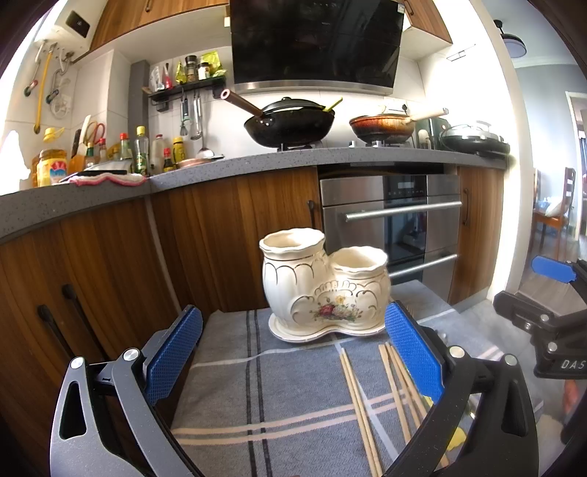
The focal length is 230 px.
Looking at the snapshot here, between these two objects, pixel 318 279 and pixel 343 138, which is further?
pixel 343 138

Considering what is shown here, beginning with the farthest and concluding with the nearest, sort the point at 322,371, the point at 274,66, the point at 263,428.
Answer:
the point at 274,66 > the point at 322,371 > the point at 263,428

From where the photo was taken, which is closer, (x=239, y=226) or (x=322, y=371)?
(x=322, y=371)

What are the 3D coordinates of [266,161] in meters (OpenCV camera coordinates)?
(-0.066, -0.199, 0.532)

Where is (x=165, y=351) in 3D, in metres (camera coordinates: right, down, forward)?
(-0.050, 0.042, 0.070)

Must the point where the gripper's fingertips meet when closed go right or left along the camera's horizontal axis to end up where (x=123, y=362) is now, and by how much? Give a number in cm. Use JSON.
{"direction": "left", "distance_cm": 6.2}

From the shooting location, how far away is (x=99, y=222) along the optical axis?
301 mm

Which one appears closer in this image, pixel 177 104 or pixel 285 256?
pixel 285 256

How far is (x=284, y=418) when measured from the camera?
0.189 metres

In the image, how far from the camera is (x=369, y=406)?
18.9 centimetres

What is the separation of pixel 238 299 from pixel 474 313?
1.187 metres

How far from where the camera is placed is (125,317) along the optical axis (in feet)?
1.103

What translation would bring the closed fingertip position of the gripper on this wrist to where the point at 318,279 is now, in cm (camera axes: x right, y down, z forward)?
(3.1, 1.0, 14.2)

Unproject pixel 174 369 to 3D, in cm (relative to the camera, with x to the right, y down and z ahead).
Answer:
(-4.9, 5.2, 7.3)

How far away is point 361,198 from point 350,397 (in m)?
0.542

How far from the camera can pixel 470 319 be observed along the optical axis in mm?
860

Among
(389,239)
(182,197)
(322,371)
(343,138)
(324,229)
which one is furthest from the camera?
(343,138)

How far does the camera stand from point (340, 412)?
7.45 inches

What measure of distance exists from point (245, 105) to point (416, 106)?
3.954 feet

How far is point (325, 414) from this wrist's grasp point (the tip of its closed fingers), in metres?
0.166

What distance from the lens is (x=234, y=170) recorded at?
0.523 metres

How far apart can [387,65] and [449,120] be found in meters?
0.508

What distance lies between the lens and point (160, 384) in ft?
0.200

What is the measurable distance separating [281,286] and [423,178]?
2.162ft

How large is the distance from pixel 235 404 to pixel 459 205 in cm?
88.1

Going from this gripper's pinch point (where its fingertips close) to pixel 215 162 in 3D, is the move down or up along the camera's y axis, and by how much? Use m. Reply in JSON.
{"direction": "up", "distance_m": 0.230}

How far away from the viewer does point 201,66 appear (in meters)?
0.773
